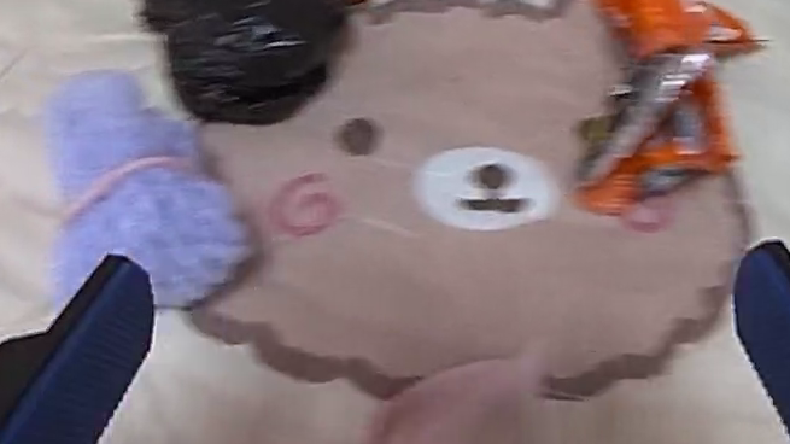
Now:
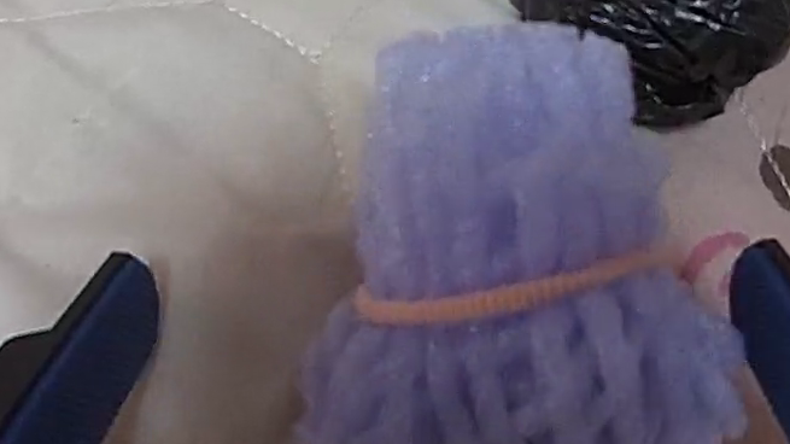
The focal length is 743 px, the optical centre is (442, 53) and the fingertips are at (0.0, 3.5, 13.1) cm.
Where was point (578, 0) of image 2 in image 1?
[179, 61]
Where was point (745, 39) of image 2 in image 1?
[277, 57]
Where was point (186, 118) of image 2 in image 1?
[1, 169]
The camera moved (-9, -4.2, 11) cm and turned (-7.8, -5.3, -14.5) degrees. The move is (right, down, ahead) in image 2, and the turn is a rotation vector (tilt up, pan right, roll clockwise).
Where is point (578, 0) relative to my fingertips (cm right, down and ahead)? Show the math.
Same point in image 1: (179, 61)
Lens distortion: small
With the camera's turn undone = (179, 61) rotated by (7.8, 5.3, 14.5) degrees = (269, -95)
Shift in x = 269 - 578 = -309 px
Pixels from centre = 269 - 442 = -173 px
Depth = (focal length * move right - pixels from centre * move ahead) / shift = (743 * (-9) - (-173) * 11) / (-309) = (-6687 - (-1903)) / (-309) = -4784 / (-309) = 15.5 cm
Right of the camera = (x - centre x) * depth / focal length = (578 - 442) * 15.5 / 743 = 2.8 cm
Down from the camera = (y - centre y) * depth / focal length = (0 - 53) * 15.5 / 743 = -1.1 cm
Offset = (right, down, depth) - fingertips = (2.8, -1.1, 15.5) - (0.0, 3.5, 13.1) = (2.8, -4.6, 2.4) cm
Between the fingers? no
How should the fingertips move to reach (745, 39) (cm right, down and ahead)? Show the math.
Same point in image 1: (277, 57)
Lens distortion: noticeable, but triangulation still works here
With the camera's turn undone = (277, 57) rotated by (7.8, 5.3, 14.5) degrees = (363, -76)
Shift in x = 363 - 745 = -382 px
Pixels from centre = 363 - 442 = -79 px
Depth = (focal length * move right - pixels from centre * move ahead) / shift = (743 * (-9) - (-79) * 11) / (-382) = (-6687 - (-869)) / (-382) = -5818 / (-382) = 15.2 cm
Right of the camera ~ 6.6 cm
Down from the camera ~ -0.3 cm
Offset = (right, down, depth) - fingertips = (6.6, -0.3, 15.2) - (0.0, 3.5, 13.1) = (6.6, -3.8, 2.1) cm
Between the fingers? no
